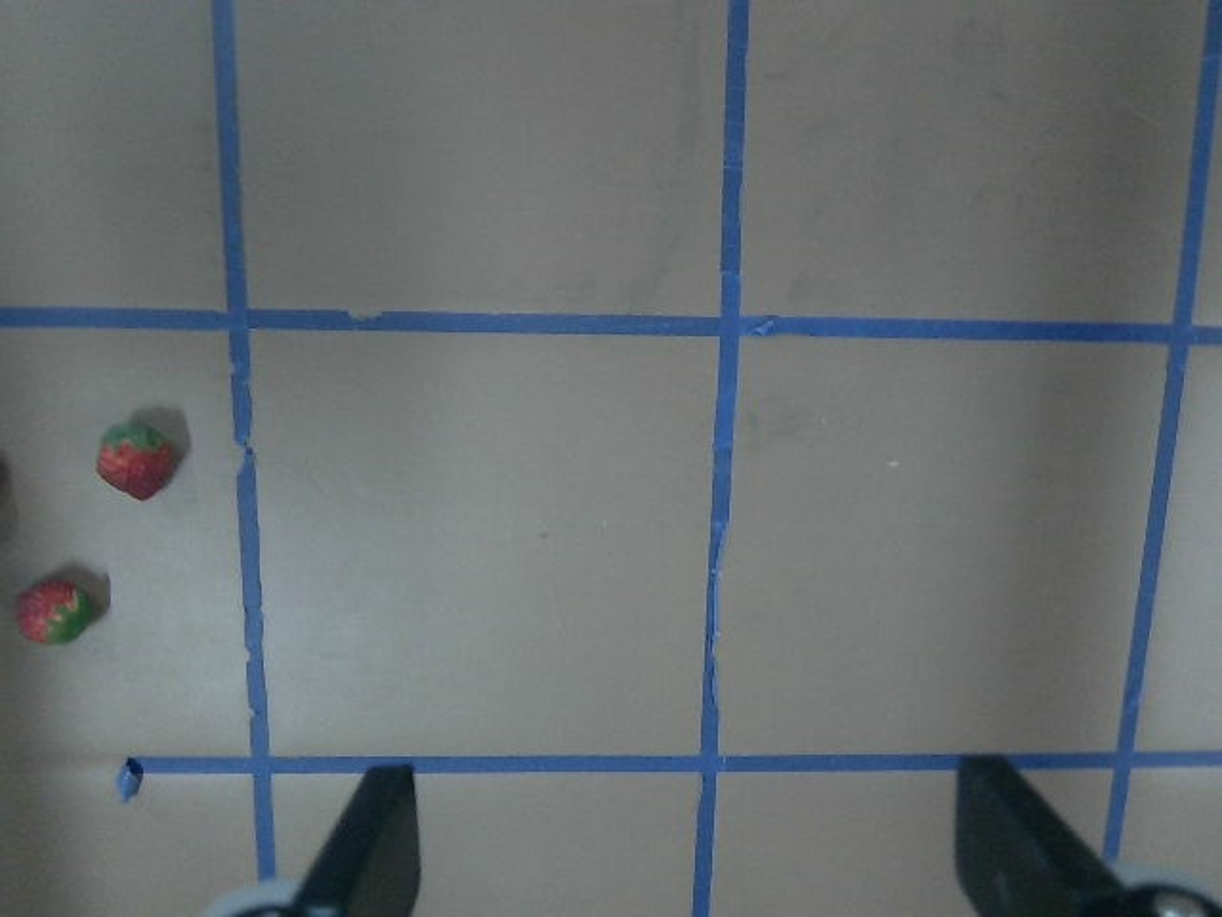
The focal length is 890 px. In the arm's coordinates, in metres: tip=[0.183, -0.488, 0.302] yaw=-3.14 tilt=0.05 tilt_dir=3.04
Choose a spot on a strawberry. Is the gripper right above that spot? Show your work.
Strawberry: at (138, 463)
Going straight down, the gripper lands at: (614, 510)
Gap right in the picture: about -0.224 m
Gap up in the picture: about 0.034 m
Picture right, in the arm's axes = (cos(yaw), sin(yaw)) = (cos(-3.14), sin(-3.14)) = (-1.000, -0.002)
Picture up, in the arm's axes = (-sin(yaw), cos(yaw)) = (0.002, -1.000)
Move = gap right * picture right + gap up * picture up = -0.224 * (-1.000, -0.002) + 0.034 * (0.002, -1.000) = (0.224, -0.034) m
Goal = tip + move = (0.183, -0.488) + (0.224, -0.034) = (0.407, -0.522) m
Distance to move = sqrt(0.224^2 + (-0.034)^2) = 0.227 m
Lined up (within 0.02 m)? 0.227 >= 0.02, so no
